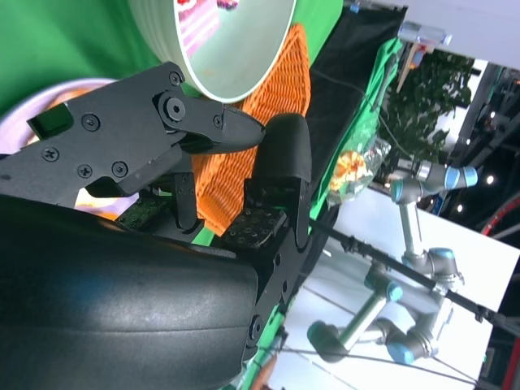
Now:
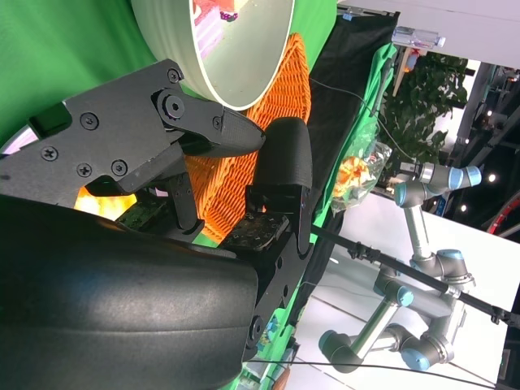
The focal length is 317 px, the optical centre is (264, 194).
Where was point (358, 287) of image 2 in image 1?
[349, 280]
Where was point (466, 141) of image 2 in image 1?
[467, 142]
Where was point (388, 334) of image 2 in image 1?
[376, 327]
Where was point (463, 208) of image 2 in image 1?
[459, 208]
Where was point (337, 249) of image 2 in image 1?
[330, 241]
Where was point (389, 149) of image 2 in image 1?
[388, 146]
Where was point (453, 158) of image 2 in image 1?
[453, 157]
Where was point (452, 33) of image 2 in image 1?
[460, 31]
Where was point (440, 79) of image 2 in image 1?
[445, 77]
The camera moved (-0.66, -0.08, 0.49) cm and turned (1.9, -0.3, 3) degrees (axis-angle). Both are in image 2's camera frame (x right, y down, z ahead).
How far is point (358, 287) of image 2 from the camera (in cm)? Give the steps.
In image 1: (349, 280)
Lens distortion: small
Without the rotation = (349, 280) rotated by (-1.9, 0.3, -3) degrees = (356, 287)
Disparity in x = 356 - 358 = -2 px, too small to triangulate
Depth ≈ 149.5 cm
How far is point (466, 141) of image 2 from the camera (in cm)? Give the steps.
In image 1: (467, 142)
Lens distortion: small
Without the rotation = (467, 142) rotated by (-1.9, 0.3, -3) degrees = (466, 142)
Disparity in y = 142 - 141 = 1 px, too small to triangulate
Depth ≈ 455.0 cm
